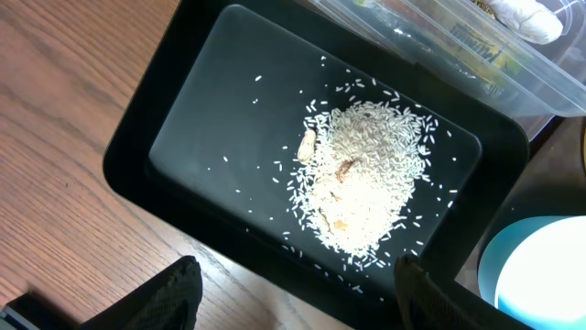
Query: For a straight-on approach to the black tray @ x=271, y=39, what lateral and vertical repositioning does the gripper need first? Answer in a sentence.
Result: Jog 2.0 cm left and 5.7 cm up.
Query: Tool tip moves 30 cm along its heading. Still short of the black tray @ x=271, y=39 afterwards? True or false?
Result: false
